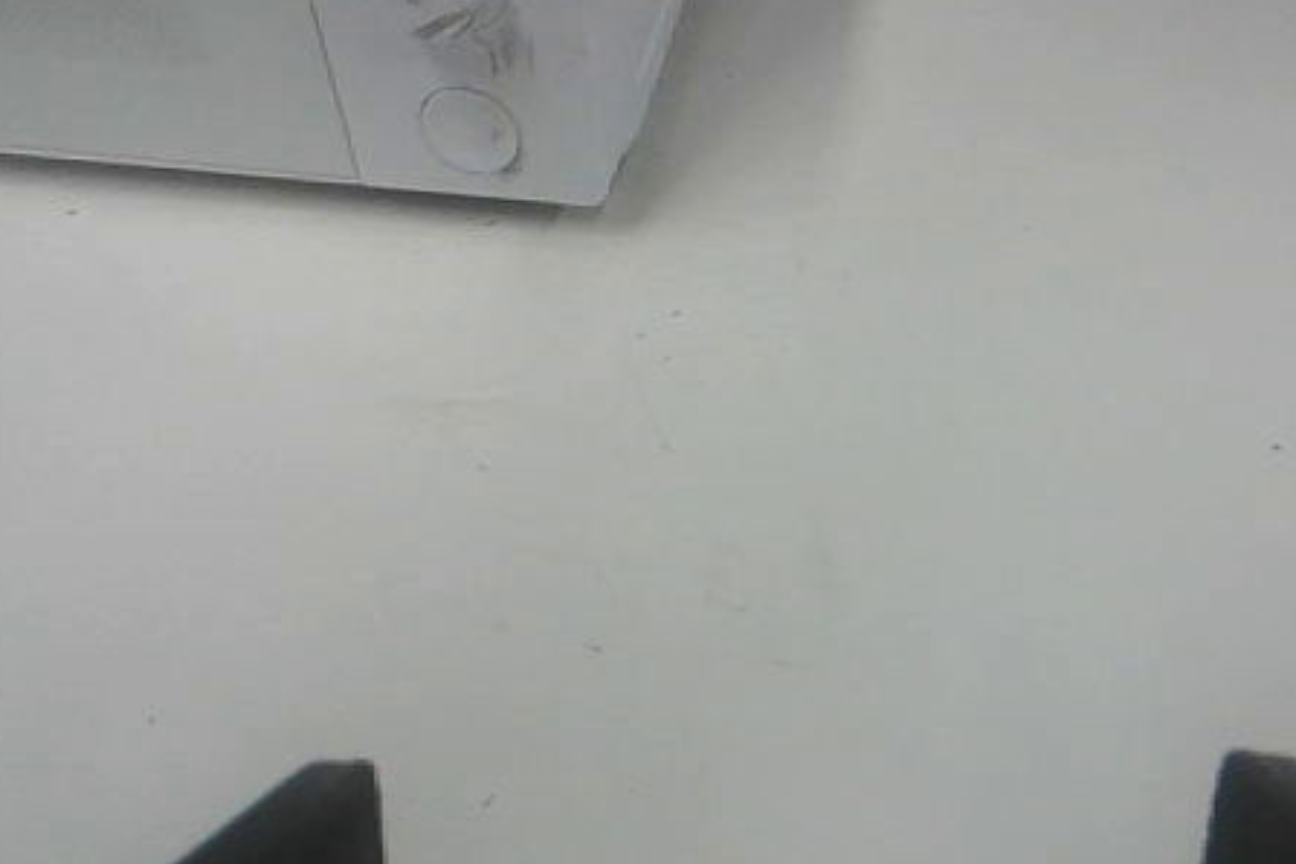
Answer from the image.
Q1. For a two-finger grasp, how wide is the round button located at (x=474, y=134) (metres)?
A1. Around 0.033 metres, I'd say.

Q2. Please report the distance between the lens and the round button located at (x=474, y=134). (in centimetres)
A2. The camera is 50.7 centimetres from the round button located at (x=474, y=134).

